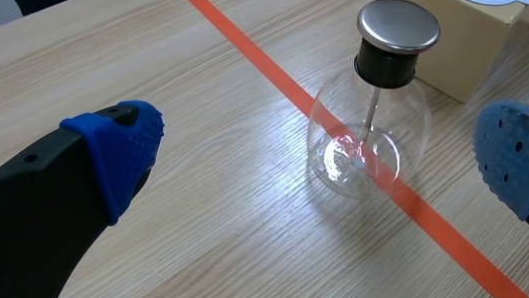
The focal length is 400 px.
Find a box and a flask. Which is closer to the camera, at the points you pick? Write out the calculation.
Box: pixel (476, 30), depth ≈ 33.5 cm
Flask: pixel (370, 113), depth ≈ 27.0 cm
Comparison: 27.0 < 33.5
Closer: flask
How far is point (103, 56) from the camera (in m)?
0.437
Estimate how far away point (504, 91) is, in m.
0.401
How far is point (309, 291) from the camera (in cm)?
28.2
